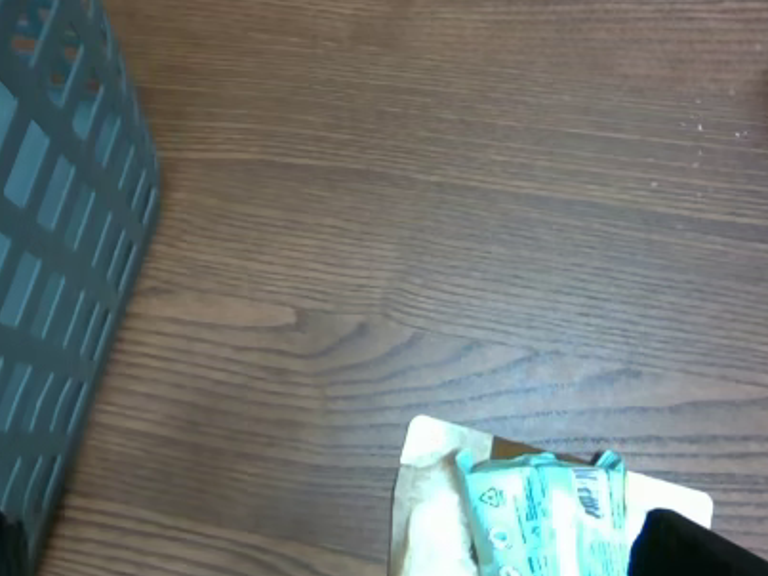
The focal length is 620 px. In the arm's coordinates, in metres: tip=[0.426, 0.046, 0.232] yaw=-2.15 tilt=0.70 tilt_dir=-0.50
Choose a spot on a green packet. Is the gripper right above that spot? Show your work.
Green packet: pixel (547, 504)
Spot straight below the gripper: (337, 497)
Error right in the picture ≈ 0.098 m
Error up in the picture ≈ 0.000 m
Picture right, in the arm's axes = (cos(yaw), sin(yaw)) = (cos(-2.15), sin(-2.15)) = (-0.547, -0.837)
Picture up, in the arm's axes = (-sin(yaw), cos(yaw)) = (0.837, -0.547)
Move = error right × picture right + error up × picture up = 0.098 × (-0.547, -0.837) + 0.000 × (0.837, -0.547) = (-0.054, -0.082) m
New position = tip + move = (0.426, 0.046) + (-0.054, -0.082) = (0.372, -0.036) m
Distance to move = √((-0.054)² + (-0.082)²) = 0.098 m
Lined up (within 0.02 m)? 0.098 ≥ 0.02, so no
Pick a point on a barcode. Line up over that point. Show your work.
Barcode: pixel (589, 487)
Spot straight below the gripper: (337, 497)
Error right in the picture ≈ 0.120 m
Error up in the picture ≈ 0.007 m
Picture right, in the arm's axes = (cos(yaw), sin(yaw)) = (cos(-2.15), sin(-2.15)) = (-0.547, -0.837)
Picture up, in the arm's axes = (-sin(yaw), cos(yaw)) = (0.837, -0.547)
Move = error right × picture right + error up × picture up = 0.120 × (-0.547, -0.837) + 0.007 × (0.837, -0.547) = (-0.060, -0.104) m
New position = tip + move = (0.426, 0.046) + (-0.060, -0.104) = (0.366, -0.058) m
Distance to move = √((-0.060)² + (-0.104)²) = 0.120 m
Lined up to begin with (within 0.02 m)? 0.120 ≥ 0.02, so no
